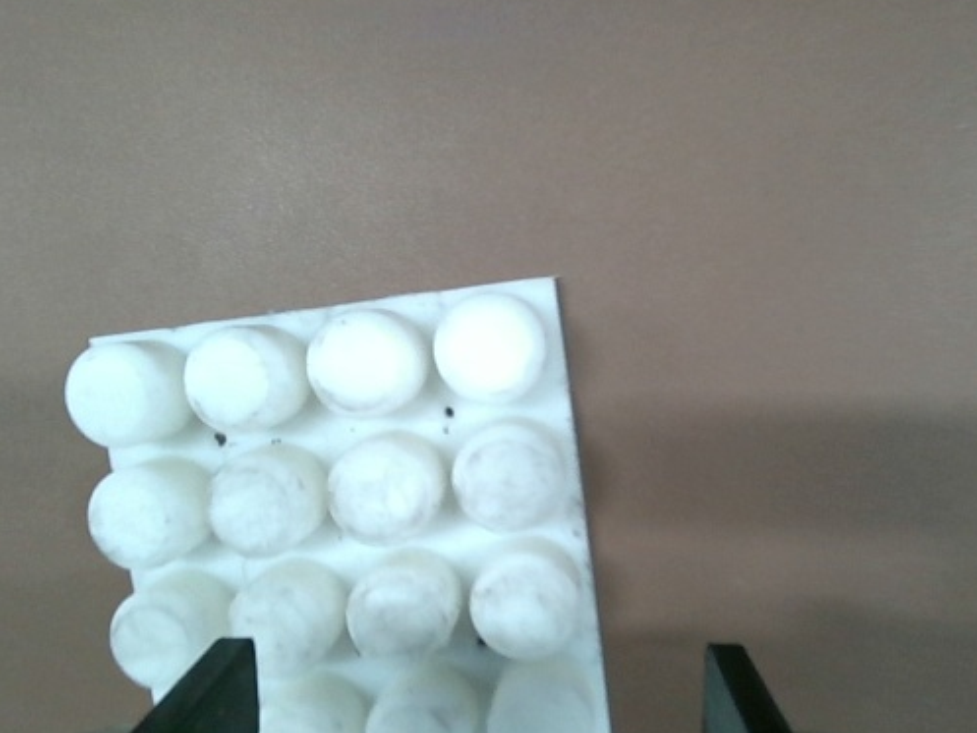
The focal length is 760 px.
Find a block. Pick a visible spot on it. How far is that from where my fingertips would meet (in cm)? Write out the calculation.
Where the fingertips would meet: at (487, 659), depth: about 16.4 cm
Block: at (343, 486), depth: about 18.9 cm
Forward = object depth - fingertip depth = 18.9 - 16.4 = 2.5 cm
Right of the fingertips: about -3.7 cm
Down from the fingertips: about -3.4 cm
Distance = sqrt(forward^2 + right^2 + down^2) = sqrt(2.5^2 + (-3.7)^2 + (-3.4)^2) = 5.6 cm
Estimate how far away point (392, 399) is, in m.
0.190
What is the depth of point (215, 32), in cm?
20.4
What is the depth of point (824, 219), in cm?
19.4
